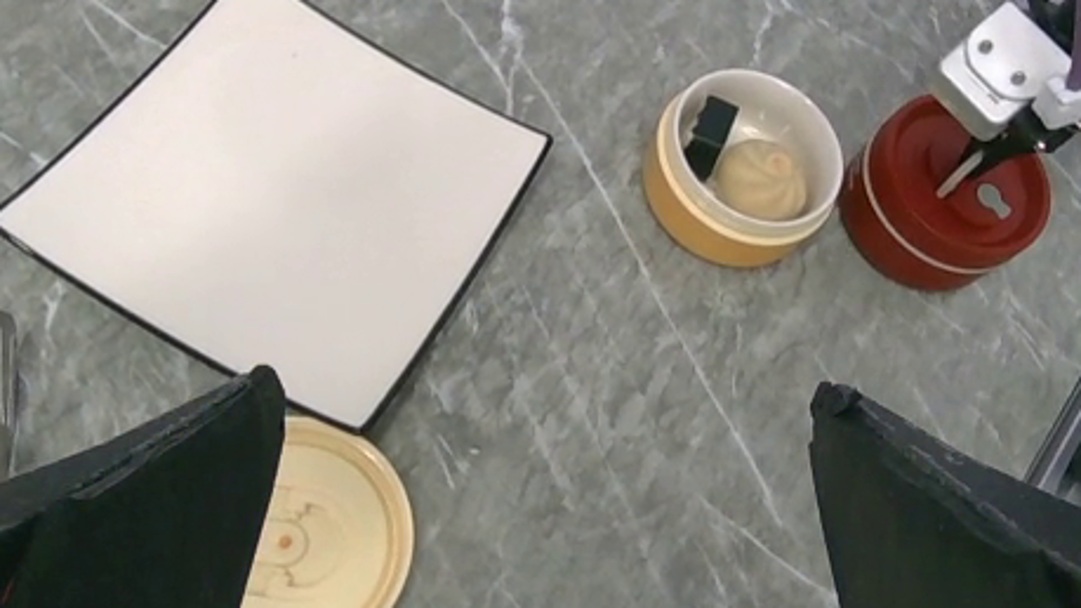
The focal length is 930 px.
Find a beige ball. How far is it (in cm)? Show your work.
Position in the image: (759, 177)
Edge pixels: (719, 165), (806, 194)
Size in the image = √((806 − 719)² + (194 − 165)²) = 92 px
True size ≈ 5.5 cm
Distance from the camera = focal length × true size ÷ size in the image = 930 × 5.5 ÷ 92 = 55.6 cm
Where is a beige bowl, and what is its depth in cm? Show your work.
Position in the image: (776, 114)
Edge pixels: (673, 238), (810, 101)
Size in the image = √((810 − 673)² + (238 − 101)²) = 194 px
True size ≈ 12.3 cm
Distance from the camera = focal length × true size ÷ size in the image = 930 × 12.3 ÷ 194 = 59.0 cm
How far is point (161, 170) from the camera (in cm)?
48.9
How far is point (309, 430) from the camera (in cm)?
45.1
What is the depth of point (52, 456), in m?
0.43
